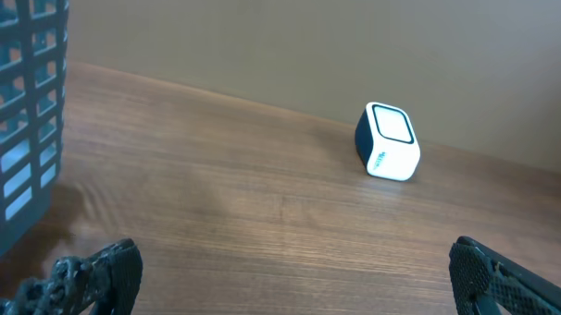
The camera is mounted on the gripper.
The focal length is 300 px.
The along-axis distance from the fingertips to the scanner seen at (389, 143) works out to 14.6 inches.
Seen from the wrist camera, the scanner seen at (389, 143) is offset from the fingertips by 5.8 inches to the right.
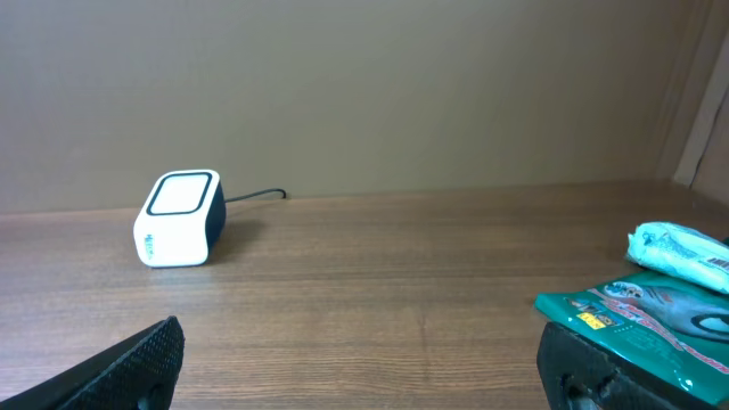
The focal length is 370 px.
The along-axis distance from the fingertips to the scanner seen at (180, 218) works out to 13.0 inches.
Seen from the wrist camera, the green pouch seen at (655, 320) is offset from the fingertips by 10.4 inches to the right.
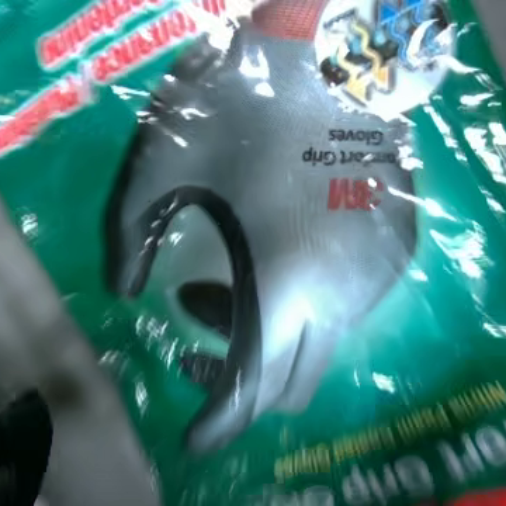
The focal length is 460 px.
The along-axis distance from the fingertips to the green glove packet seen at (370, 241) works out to 1.3 inches.
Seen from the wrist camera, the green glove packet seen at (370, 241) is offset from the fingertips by 0.8 inches to the right.
